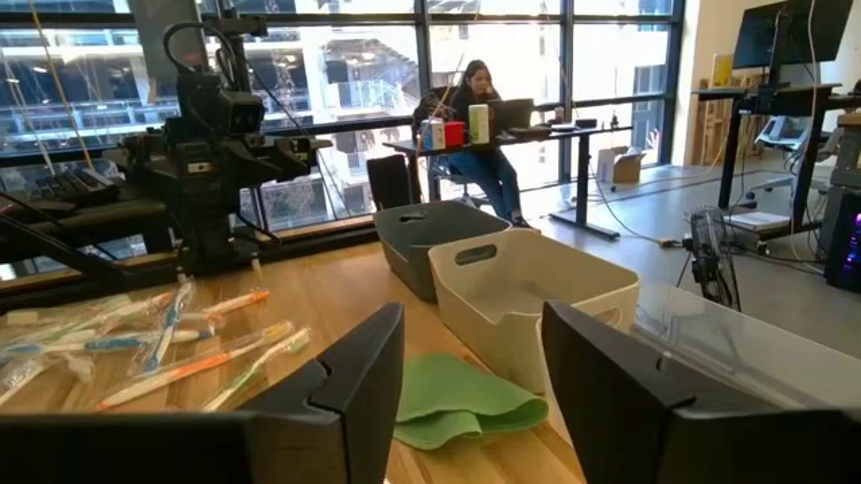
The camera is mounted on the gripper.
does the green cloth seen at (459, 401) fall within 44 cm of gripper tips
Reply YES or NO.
YES
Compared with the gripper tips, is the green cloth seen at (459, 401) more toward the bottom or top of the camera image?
bottom
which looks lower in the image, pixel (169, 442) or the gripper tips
pixel (169, 442)
